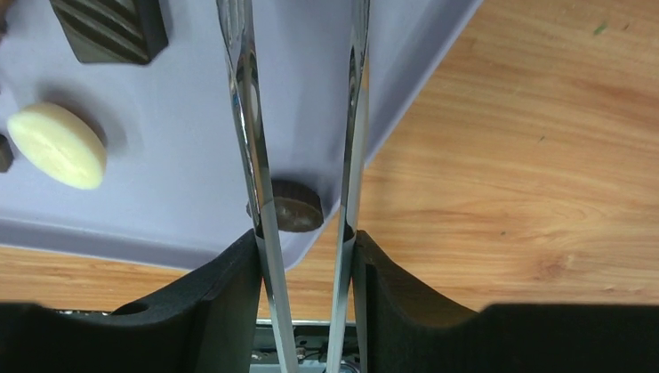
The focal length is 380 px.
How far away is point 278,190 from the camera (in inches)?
7.00

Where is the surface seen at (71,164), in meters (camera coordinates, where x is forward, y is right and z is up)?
(0.147, -0.101, 0.009)

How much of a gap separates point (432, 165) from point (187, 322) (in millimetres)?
152

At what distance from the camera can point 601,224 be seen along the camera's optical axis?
24.3 centimetres

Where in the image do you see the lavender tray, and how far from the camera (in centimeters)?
(172, 200), 19.4 centimeters

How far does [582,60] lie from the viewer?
150 mm

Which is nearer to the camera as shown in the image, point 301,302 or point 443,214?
point 443,214

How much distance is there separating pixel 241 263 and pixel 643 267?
1.080 feet

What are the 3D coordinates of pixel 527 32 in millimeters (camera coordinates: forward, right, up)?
(140, 72, 56)

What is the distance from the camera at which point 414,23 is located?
0.130 m

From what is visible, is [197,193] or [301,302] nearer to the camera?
[197,193]

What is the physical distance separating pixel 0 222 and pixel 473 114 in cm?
24.3

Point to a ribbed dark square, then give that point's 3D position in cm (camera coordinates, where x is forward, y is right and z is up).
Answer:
[110,17], at (10.8, -6.3, 4.8)

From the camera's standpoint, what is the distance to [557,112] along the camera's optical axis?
0.170 meters

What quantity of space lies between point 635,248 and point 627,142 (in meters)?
0.127

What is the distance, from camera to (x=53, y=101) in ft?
0.472

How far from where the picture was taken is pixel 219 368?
82 mm

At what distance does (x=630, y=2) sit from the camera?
5.26 inches

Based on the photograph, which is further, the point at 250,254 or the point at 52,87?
the point at 52,87
